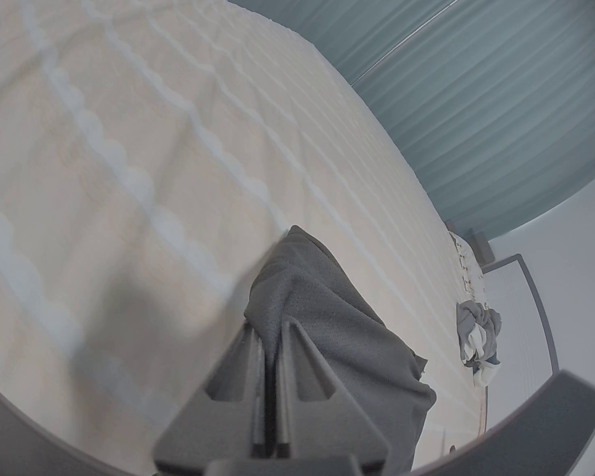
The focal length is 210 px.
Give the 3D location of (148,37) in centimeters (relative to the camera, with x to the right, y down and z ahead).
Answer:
(-14.9, -20.6, 12.5)

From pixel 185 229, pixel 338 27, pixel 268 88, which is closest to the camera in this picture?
pixel 185 229

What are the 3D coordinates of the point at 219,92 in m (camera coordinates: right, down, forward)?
(-0.077, -0.149, 0.176)

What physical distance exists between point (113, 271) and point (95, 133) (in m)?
0.084

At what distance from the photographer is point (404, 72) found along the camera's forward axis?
105.6 cm

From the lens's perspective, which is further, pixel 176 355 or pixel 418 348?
pixel 418 348

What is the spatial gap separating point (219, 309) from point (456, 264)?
129.5cm

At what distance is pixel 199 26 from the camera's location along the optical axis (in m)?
0.195

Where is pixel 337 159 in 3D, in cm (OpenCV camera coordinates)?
(6.7, -12.4, 32.4)

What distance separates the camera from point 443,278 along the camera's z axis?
623 millimetres

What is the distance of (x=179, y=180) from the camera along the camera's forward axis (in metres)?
0.122

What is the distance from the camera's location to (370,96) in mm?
1234

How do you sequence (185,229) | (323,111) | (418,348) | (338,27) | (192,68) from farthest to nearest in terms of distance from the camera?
(338,27), (323,111), (418,348), (192,68), (185,229)

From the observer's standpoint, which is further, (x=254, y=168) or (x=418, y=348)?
(x=418, y=348)

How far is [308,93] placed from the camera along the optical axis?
0.374 metres

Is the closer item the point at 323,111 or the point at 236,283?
the point at 236,283

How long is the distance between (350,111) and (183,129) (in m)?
0.598

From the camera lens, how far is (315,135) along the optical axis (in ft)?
0.993

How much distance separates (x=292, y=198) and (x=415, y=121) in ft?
4.988

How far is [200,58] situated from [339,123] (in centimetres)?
32.8

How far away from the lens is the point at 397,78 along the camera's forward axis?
1097 millimetres

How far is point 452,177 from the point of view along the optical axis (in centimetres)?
137.1

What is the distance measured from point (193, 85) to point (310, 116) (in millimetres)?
217
